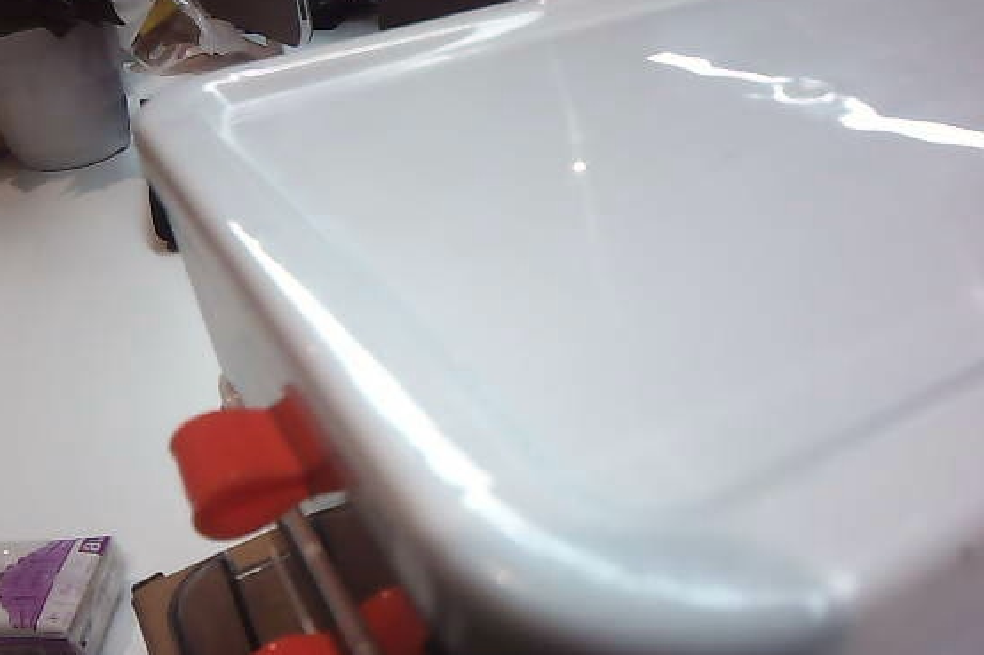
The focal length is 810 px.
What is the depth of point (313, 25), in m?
1.139
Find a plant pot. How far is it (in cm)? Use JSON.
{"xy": [50, 89], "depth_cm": 76.2}
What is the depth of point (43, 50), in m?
0.731
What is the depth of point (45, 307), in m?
0.598
